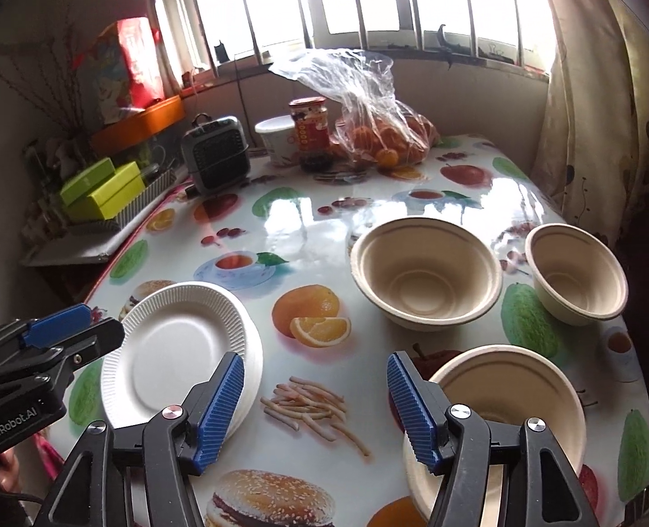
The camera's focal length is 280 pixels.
**Please determine how far apart pixel [228, 91] and pixel [484, 233] are. (Unit: meters) Number only.**
0.734

**Which of the two, pixel [378, 438] or pixel [429, 59], is further from the camera?**
pixel [429, 59]

**Not the pixel distance, the real one: how far is pixel [378, 438] from pixel [338, 109], in meters? Number only.**
0.614

**Say the depth of pixel [540, 288]. (Unit: meters) Number only.**
0.197

**Of pixel [281, 128] and pixel [228, 91], which one is farther from the camera?**
pixel [228, 91]

**Check the photo: how much farther is pixel [338, 109] than pixel [484, 233], in meters? Number only.**
0.247

